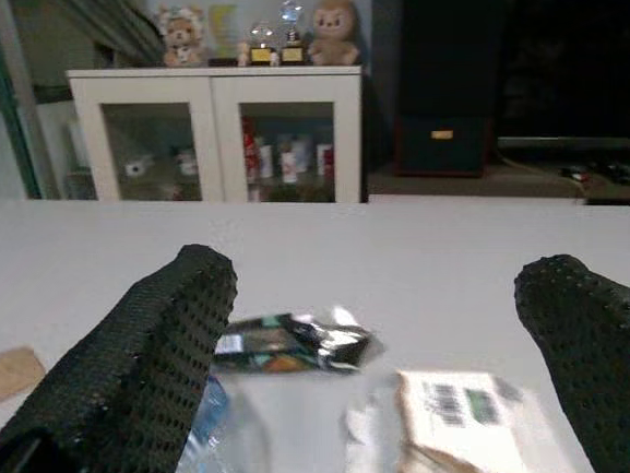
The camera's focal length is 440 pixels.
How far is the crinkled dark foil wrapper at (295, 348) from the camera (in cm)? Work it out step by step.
Physical size: about 3.8 cm
Edge pixels: (295, 315), (295, 371)
Size in pixels = 371 - 315 = 56 px
Distance = focal length * physical size / size in pixels = 440 * 3.8 / 56 = 29.9 cm
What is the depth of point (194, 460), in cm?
20.2
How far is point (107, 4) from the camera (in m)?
1.215
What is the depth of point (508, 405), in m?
0.238
